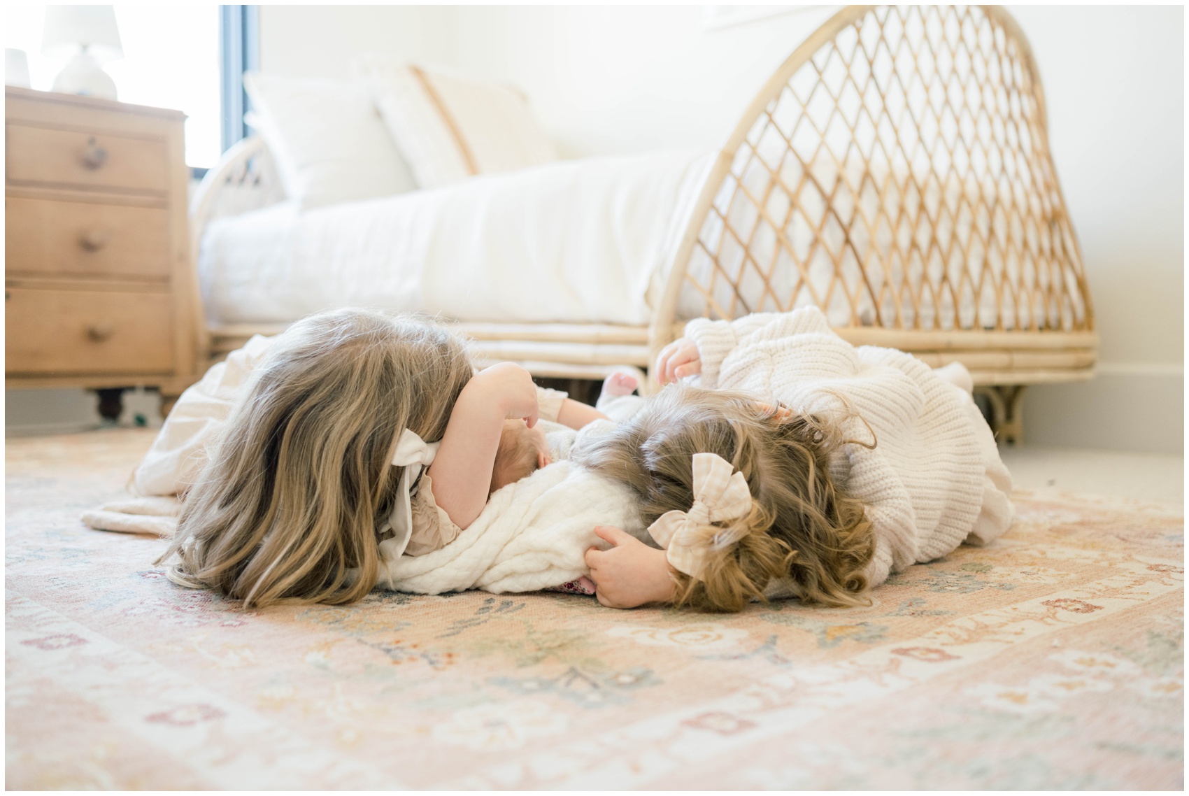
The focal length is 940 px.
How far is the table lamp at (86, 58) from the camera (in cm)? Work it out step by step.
Edges: (82, 5), (82, 95)
Real size ~ 19.4 cm
Size in pixels = 95 - 5 = 90 px
Depth = focal length * real size / size in pixels = 940 * 19.4 / 90 = 202.6 cm
